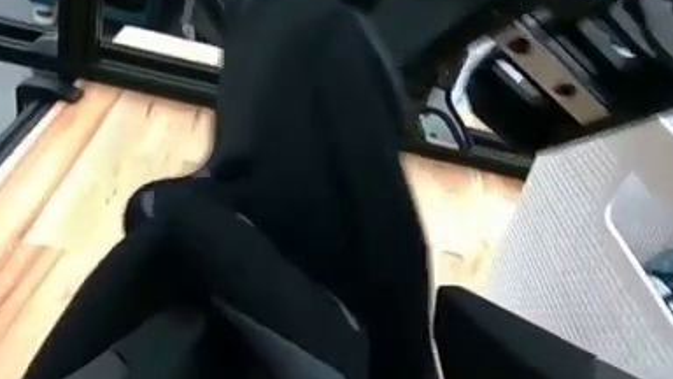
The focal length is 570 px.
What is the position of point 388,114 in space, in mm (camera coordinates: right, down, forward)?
(8, -12, 97)

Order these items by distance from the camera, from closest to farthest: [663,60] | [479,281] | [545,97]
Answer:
[663,60]
[545,97]
[479,281]

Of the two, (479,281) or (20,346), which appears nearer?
(20,346)

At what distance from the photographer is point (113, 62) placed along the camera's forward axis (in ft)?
2.067

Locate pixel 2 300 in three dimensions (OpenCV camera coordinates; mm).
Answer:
(-212, 71, 338)

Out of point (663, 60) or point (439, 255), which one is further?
point (439, 255)

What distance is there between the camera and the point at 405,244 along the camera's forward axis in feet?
0.304

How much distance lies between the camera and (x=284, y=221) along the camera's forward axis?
92 mm

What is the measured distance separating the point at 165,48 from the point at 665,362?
663 mm

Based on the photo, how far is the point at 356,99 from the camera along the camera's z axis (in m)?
0.096

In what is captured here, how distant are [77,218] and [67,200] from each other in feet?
0.081

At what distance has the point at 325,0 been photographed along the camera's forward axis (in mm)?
104

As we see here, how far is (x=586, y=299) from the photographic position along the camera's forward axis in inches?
10.95

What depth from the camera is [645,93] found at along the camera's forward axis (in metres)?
0.160

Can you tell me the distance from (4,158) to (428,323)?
1.544ft

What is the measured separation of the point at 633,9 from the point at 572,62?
0.020m

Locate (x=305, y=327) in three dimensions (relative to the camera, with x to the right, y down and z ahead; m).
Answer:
(-0.005, 0.021, 0.086)

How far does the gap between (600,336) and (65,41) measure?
1.849 ft

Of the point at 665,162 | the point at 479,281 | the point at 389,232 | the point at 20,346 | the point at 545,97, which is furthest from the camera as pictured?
the point at 479,281

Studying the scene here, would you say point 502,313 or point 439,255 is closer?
point 502,313

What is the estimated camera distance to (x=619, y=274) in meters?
0.257

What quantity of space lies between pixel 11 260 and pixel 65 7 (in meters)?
0.312

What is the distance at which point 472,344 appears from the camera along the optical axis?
0.297ft
